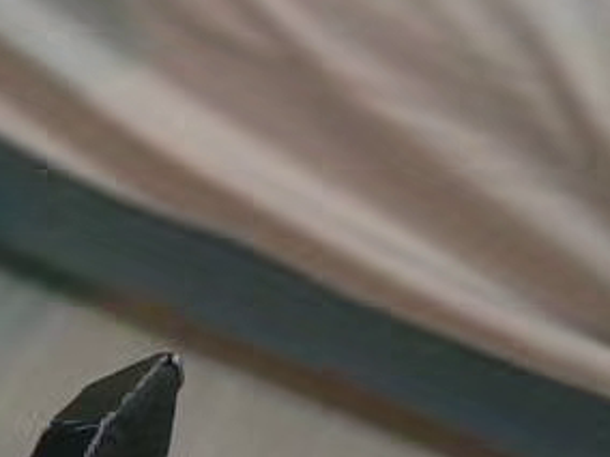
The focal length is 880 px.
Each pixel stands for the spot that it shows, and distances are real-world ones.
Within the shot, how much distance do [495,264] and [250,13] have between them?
143 mm

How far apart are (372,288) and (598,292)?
0.107 metres

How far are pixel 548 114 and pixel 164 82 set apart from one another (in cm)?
15.8

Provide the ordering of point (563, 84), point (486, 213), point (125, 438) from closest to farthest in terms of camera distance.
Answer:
point (125, 438), point (563, 84), point (486, 213)

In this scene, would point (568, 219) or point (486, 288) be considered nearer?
point (568, 219)

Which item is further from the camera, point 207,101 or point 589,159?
point 207,101

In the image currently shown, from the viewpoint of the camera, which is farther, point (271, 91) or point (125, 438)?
point (271, 91)

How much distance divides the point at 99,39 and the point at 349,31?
0.366 feet

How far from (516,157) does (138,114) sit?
161 millimetres

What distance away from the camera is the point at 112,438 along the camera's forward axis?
0.088 metres

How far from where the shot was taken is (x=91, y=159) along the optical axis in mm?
417

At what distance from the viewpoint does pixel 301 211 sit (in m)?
0.378

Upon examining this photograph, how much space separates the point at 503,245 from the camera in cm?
35.2

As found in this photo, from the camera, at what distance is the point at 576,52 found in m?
0.288

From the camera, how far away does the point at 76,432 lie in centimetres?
8.7

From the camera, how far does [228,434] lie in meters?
0.690

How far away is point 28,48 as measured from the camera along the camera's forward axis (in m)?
0.374

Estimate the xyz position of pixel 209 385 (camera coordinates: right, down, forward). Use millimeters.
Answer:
(-77, 130, 709)

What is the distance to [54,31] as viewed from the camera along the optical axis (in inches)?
14.39

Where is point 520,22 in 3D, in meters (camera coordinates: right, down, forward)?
(0.073, -0.069, 0.290)

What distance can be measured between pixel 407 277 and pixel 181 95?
0.125 m

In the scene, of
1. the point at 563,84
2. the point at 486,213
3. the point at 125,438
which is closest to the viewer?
the point at 125,438

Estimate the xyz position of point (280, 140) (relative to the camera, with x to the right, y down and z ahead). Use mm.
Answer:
(-9, -36, 363)
